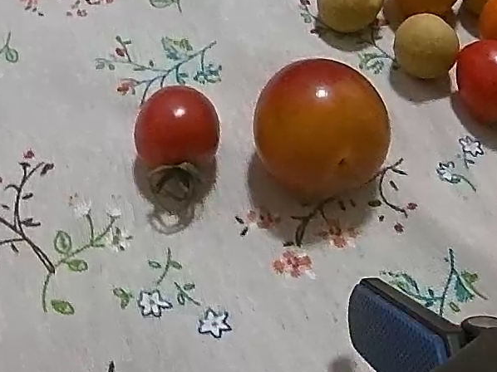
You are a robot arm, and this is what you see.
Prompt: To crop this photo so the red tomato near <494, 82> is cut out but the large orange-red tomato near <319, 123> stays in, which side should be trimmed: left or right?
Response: Right.

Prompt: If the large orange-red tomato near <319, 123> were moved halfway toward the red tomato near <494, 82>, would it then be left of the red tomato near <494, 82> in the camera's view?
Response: Yes.

